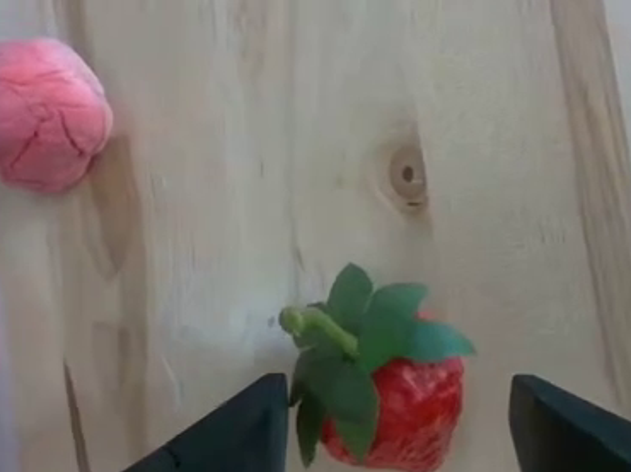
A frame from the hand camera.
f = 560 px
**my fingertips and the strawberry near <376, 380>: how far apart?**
1.8 cm.

